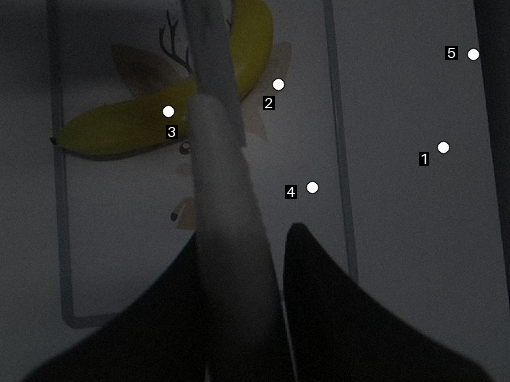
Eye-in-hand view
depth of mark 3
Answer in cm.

27.0 cm

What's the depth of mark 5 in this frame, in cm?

34.1 cm

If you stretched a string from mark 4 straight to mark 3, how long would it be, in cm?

12.7 cm

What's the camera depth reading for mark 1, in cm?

33.3 cm

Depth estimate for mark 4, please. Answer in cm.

31.3 cm

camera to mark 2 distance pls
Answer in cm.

31.6 cm

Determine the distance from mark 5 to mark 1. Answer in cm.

8.5 cm

